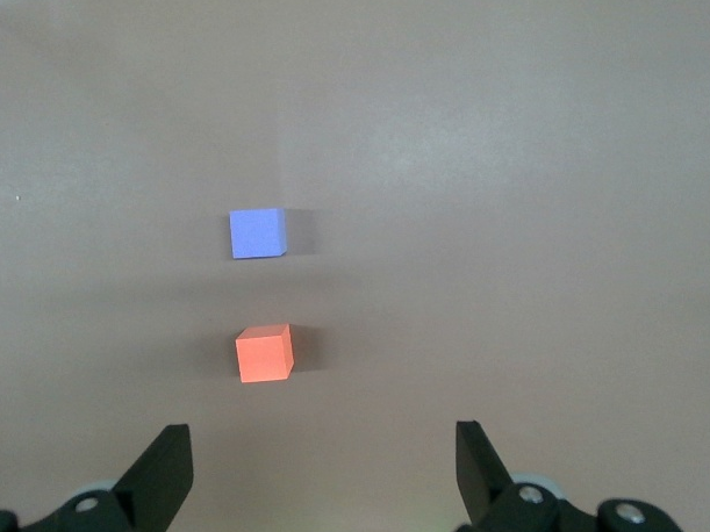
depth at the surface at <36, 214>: 635 millimetres.
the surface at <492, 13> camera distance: 584 millimetres.
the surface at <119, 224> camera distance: 635 millimetres.
